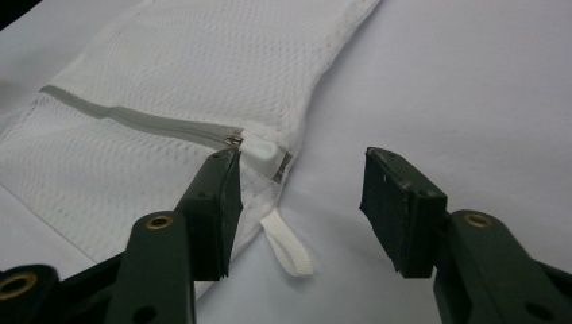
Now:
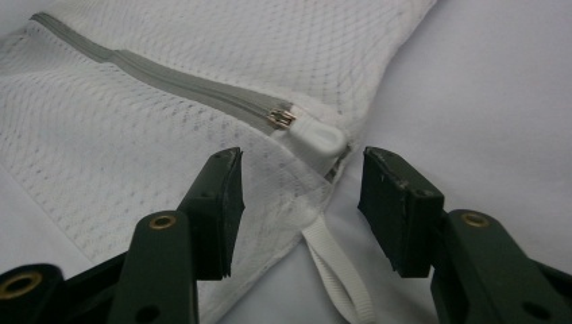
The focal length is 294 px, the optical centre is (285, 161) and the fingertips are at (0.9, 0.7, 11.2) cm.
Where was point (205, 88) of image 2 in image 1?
[180, 127]
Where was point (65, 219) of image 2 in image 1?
[84, 242]
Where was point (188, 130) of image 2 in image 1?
[170, 160]
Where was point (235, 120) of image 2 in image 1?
[203, 147]
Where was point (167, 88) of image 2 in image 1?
[153, 131]
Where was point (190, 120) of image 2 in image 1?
[171, 153]
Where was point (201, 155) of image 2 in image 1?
[182, 177]
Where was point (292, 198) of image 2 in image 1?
[252, 198]
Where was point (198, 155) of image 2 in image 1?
[180, 177]
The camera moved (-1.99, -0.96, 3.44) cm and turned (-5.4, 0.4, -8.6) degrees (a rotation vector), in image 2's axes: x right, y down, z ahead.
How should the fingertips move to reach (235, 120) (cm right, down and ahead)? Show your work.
Match in image 1: (203, 147)
Lens distortion: small
Without the rotation = (203, 147) rotated by (5.4, -0.4, 8.6) degrees = (205, 107)
Shift in x = 205 - 235 = -30 px
Pixels from centre = 205 - 285 = -80 px
Depth = (focal length × move right - pixels from centre × move ahead) / shift = (294 × (-1.99) - (-80) × 3.44) / (-30) = (-585.06 - (-275.2)) / (-30) = -309.86 / (-30) = 10.3 cm
Right of the camera = (x - centre x) × depth / focal length = (235 - 285) × 10.3 / 294 = -1.8 cm
Down from the camera = (y - centre y) × depth / focal length = (120 - 161) × 10.3 / 294 = -1.4 cm
Offset = (right, down, depth) - fingertips = (-1.8, -1.4, 10.3) - (0.9, 0.7, 11.2) = (-2.7, -2.1, -0.9) cm
Is that point where the fingertips would close? no
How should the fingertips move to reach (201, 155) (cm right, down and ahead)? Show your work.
Match in image 1: (182, 177)
Lens distortion: small
Without the rotation = (182, 177) rotated by (5.4, -0.4, 8.6) degrees = (180, 134)
Shift in x = 180 - 201 = -21 px
Pixels from centre = 180 - 285 = -105 px
Depth = (focal length × move right - pixels from centre × move ahead) / shift = (294 × (-1.99) - (-105) × 3.44) / (-21) = (-585.06 - (-361.2)) / (-21) = -223.86 / (-21) = 10.7 cm
Right of the camera = (x - centre x) × depth / focal length = (201 - 285) × 10.7 / 294 = -3.1 cm
Down from the camera = (y - centre y) × depth / focal length = (155 - 161) × 10.7 / 294 = -0.2 cm
Offset = (right, down, depth) - fingertips = (-3.1, -0.2, 10.7) - (0.9, 0.7, 11.2) = (-4.0, -0.9, -0.5) cm
Is that point where the fingertips would close? maybe
